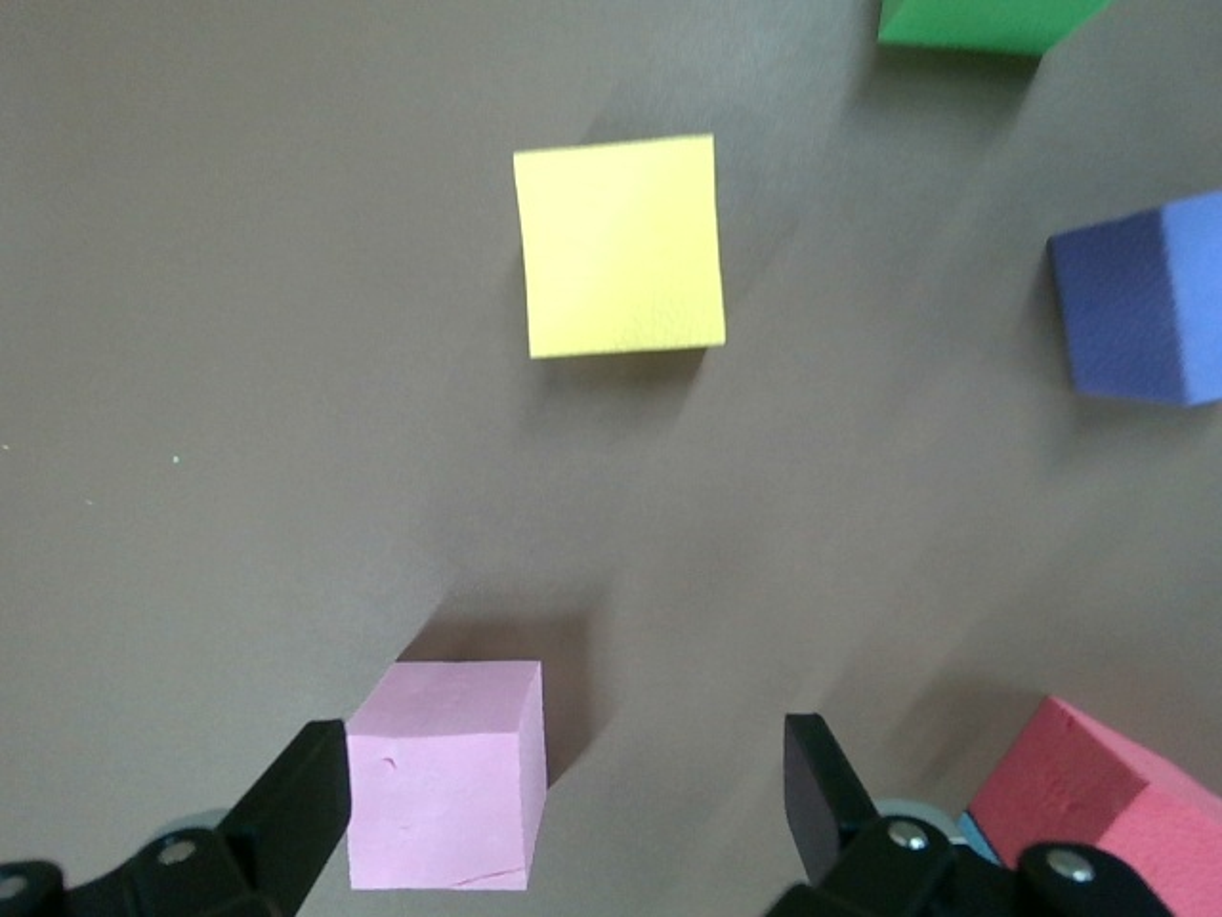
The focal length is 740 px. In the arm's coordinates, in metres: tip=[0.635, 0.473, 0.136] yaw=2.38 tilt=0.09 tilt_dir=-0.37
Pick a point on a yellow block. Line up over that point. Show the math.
Yellow block: pixel (617, 214)
Where the gripper would land: (612, 559)
Gap right in the image ≈ 0.008 m
Gap up in the image ≈ 0.122 m
Image right, in the arm's axes = (cos(yaw), sin(yaw)) = (cos(2.38), sin(2.38)) = (-0.724, 0.690)
Image up, in the arm's axes = (-sin(yaw), cos(yaw)) = (-0.690, -0.724)
Move = gap right * image right + gap up * image up = 0.008 * (-0.724, 0.690) + 0.122 * (-0.690, -0.724) = (-0.090, -0.083) m
Goal = tip + move = (0.635, 0.473) + (-0.090, -0.083) = (0.545, 0.390) m
Distance to move = sqrt((-0.090)^2 + (-0.083)^2) = 0.122 m
Lined up before the move (within 0.02 m)? 0.122 >= 0.02, so no
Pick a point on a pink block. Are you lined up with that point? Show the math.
Pink block: pixel (447, 763)
Where the gripper would land: (612, 559)
Gap right in the image ≈ -0.052 m
Gap up in the image ≈ -0.055 m
Image right, in the arm's axes = (cos(yaw), sin(yaw)) = (cos(2.38), sin(2.38)) = (-0.724, 0.690)
Image up, in the arm's axes = (-sin(yaw), cos(yaw)) = (-0.690, -0.724)
Move = gap right * image right + gap up * image up = -0.052 * (-0.724, 0.690) + (-0.055) * (-0.690, -0.724) = (0.076, 0.004) m
Goal = tip + move = (0.635, 0.473) + (0.076, 0.004) = (0.711, 0.477) m
Distance to move = sqrt(0.076^2 + 0.004^2) = 0.076 m
Lined up (within 0.02 m)? 0.076 >= 0.02, so no
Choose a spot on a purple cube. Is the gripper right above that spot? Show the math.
Purple cube: pixel (1138, 277)
Where the gripper would land: (612, 559)
Gap right in the image ≈ 0.169 m
Gap up in the image ≈ 0.103 m
Image right, in the arm's axes = (cos(yaw), sin(yaw)) = (cos(2.38), sin(2.38)) = (-0.724, 0.690)
Image up, in the arm's axes = (-sin(yaw), cos(yaw)) = (-0.690, -0.724)
Move = gap right * image right + gap up * image up = 0.169 * (-0.724, 0.690) + 0.103 * (-0.690, -0.724) = (-0.193, 0.042) m
Goal = tip + move = (0.635, 0.473) + (-0.193, 0.042) = (0.442, 0.515) m
Distance to move = sqrt((-0.193)^2 + 0.042^2) = 0.198 m
Lined up (within 0.02 m)? 0.198 >= 0.02, so no
